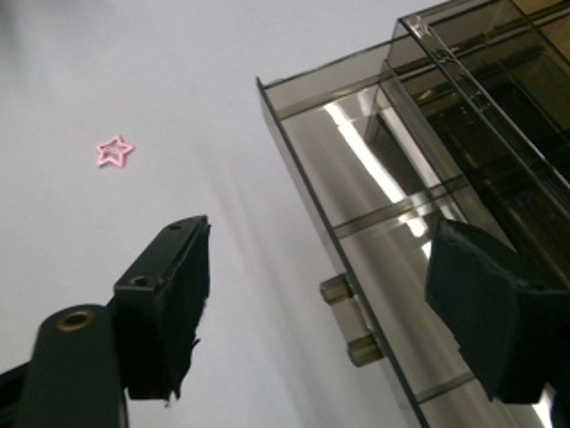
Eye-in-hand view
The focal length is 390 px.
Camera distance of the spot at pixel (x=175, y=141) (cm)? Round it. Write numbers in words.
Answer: twenty-eight centimetres
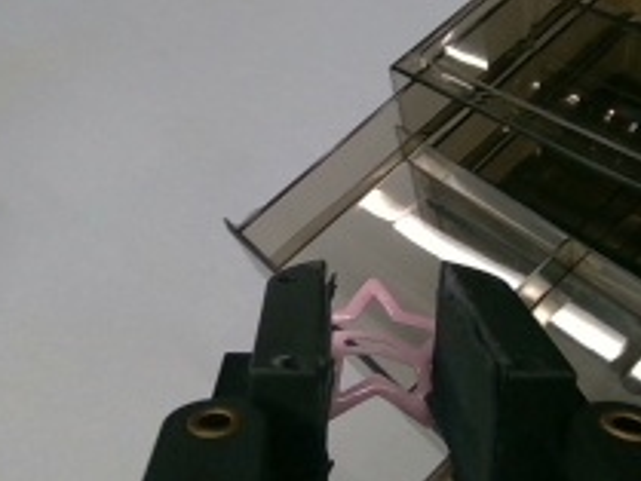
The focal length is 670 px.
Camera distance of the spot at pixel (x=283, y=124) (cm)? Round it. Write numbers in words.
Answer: thirty-seven centimetres
